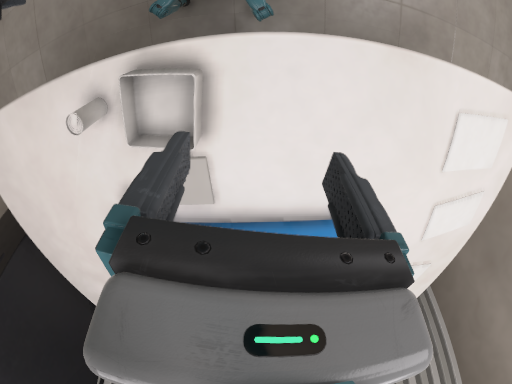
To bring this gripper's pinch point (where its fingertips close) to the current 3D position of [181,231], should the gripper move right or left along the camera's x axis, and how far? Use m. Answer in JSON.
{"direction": "left", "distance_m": 0.025}

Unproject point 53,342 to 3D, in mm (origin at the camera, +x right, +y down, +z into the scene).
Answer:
(-1107, 823, 698)

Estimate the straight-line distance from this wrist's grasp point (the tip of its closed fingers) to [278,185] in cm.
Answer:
32.5

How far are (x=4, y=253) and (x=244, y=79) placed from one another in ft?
4.32

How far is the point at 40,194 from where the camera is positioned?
495 mm

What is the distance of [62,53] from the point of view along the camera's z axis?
2.585 feet

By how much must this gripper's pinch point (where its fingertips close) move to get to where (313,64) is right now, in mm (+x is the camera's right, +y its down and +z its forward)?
(89, -182, 169)

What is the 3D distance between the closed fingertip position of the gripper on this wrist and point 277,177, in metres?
0.31

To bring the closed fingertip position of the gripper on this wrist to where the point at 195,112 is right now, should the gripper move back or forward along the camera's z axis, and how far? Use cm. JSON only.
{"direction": "forward", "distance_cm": 17.5}

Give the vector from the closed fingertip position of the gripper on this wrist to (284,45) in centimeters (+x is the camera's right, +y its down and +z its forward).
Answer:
(4.1, -20.5, 15.1)

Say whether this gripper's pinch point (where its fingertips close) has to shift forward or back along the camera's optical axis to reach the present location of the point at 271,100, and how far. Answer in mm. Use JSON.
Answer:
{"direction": "forward", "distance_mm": 210}

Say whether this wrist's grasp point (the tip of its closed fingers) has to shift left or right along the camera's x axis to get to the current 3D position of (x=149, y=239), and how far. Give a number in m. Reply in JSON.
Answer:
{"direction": "left", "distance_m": 0.034}

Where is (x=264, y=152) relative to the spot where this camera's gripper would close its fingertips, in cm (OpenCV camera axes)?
(1.3, -5.2, 27.4)

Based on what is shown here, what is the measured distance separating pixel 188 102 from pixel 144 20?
34.14 inches

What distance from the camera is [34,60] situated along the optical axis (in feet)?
2.50

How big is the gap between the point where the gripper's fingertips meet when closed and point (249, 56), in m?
0.25

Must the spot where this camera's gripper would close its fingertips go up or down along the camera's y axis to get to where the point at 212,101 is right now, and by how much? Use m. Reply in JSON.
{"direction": "up", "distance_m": 0.131}

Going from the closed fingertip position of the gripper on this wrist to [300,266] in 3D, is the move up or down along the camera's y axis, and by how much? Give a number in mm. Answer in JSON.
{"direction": "down", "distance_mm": 43}

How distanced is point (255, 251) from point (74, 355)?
1.65 metres

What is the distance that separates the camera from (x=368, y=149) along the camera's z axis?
1.365ft
